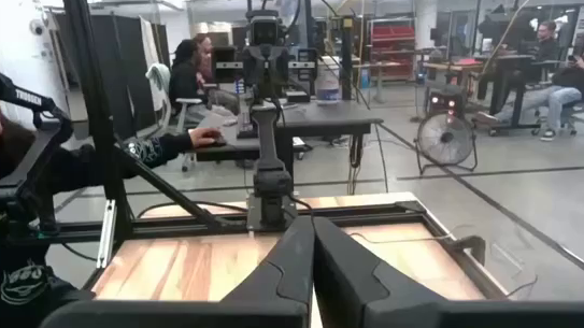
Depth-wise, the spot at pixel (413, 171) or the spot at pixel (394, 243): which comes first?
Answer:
It's the spot at pixel (394, 243).
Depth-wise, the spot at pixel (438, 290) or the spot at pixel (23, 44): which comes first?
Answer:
It's the spot at pixel (438, 290).
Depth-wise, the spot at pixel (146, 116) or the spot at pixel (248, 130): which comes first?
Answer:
It's the spot at pixel (248, 130).
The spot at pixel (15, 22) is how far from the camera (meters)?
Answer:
Looks like 3.15 m.
